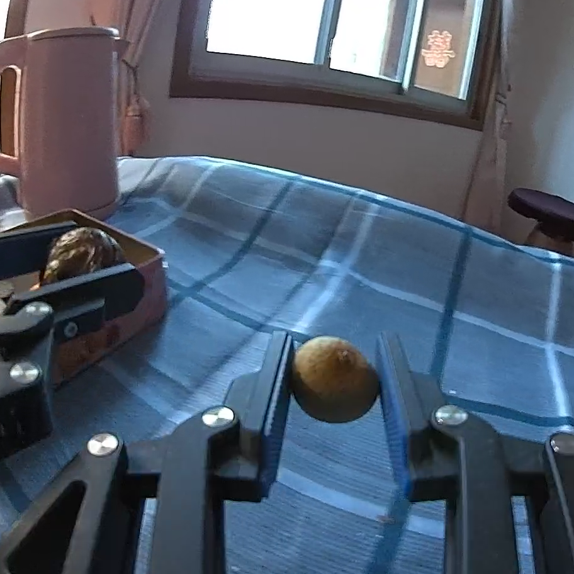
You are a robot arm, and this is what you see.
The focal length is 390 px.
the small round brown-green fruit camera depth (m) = 0.101
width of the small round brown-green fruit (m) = 0.023
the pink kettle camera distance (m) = 0.313
